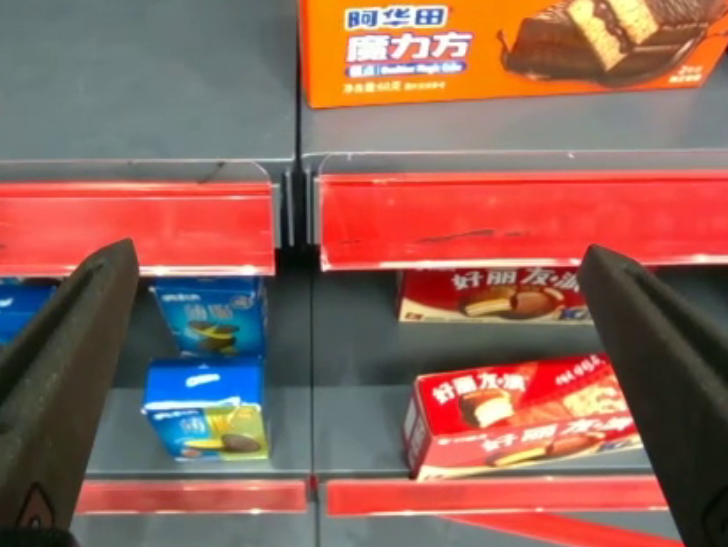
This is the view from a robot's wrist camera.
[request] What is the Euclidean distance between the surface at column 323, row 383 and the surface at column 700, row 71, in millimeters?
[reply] 453 mm
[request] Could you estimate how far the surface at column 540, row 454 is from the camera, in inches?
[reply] 21.8 in
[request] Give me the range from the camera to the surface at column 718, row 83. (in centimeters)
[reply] 26.8 cm
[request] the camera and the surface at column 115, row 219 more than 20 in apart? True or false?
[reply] false
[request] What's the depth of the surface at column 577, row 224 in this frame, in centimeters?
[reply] 24.6 cm
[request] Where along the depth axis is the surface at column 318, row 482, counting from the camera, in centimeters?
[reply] 56.5 cm
